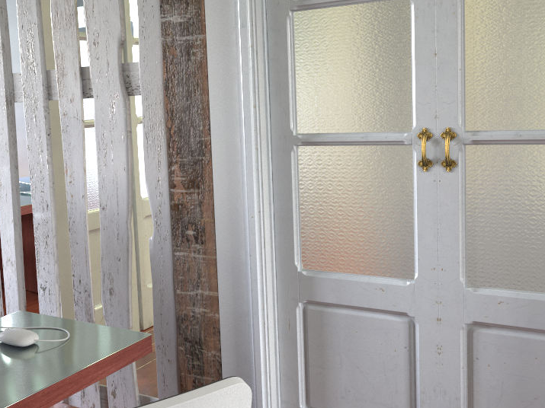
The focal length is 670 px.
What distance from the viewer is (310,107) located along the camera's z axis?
2.07 metres

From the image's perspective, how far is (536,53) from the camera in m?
1.75

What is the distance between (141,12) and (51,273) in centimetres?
112

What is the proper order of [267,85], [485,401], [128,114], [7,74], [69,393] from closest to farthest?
[69,393], [485,401], [267,85], [128,114], [7,74]

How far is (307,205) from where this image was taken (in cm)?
212

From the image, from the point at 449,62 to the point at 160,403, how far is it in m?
1.40

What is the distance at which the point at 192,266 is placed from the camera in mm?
2296

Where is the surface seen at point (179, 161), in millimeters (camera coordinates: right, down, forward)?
(-314, -143, 2257)

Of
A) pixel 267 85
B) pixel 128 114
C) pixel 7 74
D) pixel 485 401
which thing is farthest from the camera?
pixel 7 74

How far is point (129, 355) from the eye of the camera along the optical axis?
143cm

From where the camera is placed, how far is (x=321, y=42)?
202 centimetres

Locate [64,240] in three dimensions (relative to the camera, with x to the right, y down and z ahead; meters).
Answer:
(-0.96, 0.17, 3.07)

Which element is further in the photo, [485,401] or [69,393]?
[485,401]

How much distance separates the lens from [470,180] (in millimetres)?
1881

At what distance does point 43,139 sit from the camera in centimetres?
261

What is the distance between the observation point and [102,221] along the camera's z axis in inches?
99.2

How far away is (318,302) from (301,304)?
6 cm

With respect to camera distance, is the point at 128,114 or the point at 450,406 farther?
the point at 128,114

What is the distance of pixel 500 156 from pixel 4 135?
1.93 meters

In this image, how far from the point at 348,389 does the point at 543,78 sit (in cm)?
108

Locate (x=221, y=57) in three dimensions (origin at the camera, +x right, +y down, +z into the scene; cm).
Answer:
(-16, -47, 212)

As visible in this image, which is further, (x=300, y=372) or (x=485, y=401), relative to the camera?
(x=300, y=372)

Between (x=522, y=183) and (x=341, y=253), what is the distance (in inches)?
22.2
